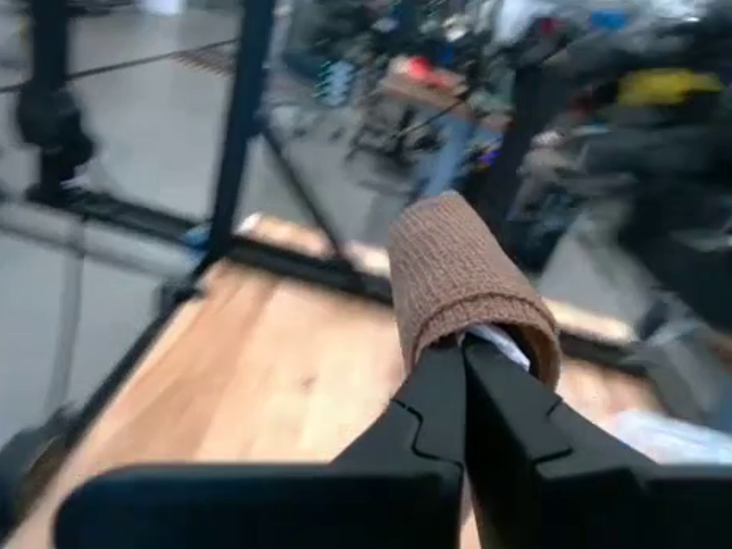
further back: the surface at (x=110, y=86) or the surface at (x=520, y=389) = surface at (x=110, y=86)
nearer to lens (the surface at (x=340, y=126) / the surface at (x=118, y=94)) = surface at (x=118, y=94)
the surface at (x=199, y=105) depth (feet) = 11.6
